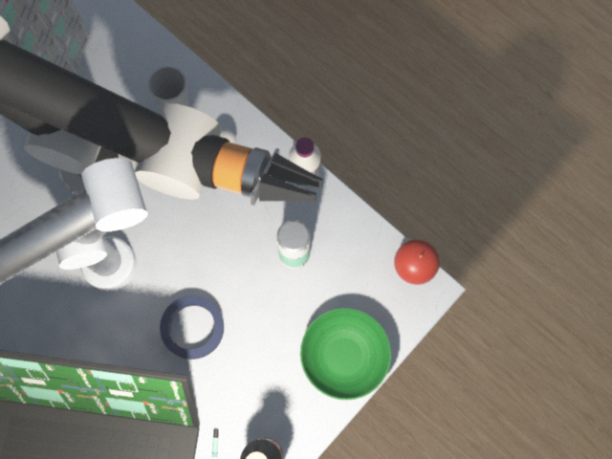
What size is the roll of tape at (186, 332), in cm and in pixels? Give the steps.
Actual span ≈ 10.3 cm
Endpoints: (169, 350), (214, 305)
Apparent span = √((214 − 169)² + (350 − 305)²) = 64 px
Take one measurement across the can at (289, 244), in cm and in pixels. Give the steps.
Actual span ≈ 4.9 cm
Endpoints: (277, 244), (309, 244)
Apparent span = 309 − 277 = 32 px
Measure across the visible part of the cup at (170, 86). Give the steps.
Actual span ≈ 6.9 cm
Endpoints: (148, 86), (185, 86)
Apparent span = 185 − 148 = 37 px
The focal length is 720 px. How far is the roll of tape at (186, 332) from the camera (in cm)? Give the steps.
Distance = focal length × actual span ÷ apparent span = 720 × 10.3 ÷ 64 = 115.9 cm
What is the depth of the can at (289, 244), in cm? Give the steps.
Distance = focal length × actual span ÷ apparent span = 720 × 4.9 ÷ 32 = 110.3 cm
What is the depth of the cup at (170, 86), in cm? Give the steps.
Distance = focal length × actual span ÷ apparent span = 720 × 6.9 ÷ 37 = 134.3 cm
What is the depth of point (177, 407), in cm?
109.5
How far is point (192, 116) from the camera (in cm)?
107.5
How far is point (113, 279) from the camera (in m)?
1.211
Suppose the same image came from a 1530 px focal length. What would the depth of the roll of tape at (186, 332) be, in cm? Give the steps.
Distance = focal length × actual span ÷ apparent span = 1530 × 10.3 ÷ 64 = 246.2 cm
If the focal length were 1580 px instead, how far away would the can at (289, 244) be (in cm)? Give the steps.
Distance = focal length × actual span ÷ apparent span = 1580 × 4.9 ÷ 32 = 241.9 cm
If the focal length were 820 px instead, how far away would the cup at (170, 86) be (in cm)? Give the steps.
Distance = focal length × actual span ÷ apparent span = 820 × 6.9 ÷ 37 = 152.9 cm
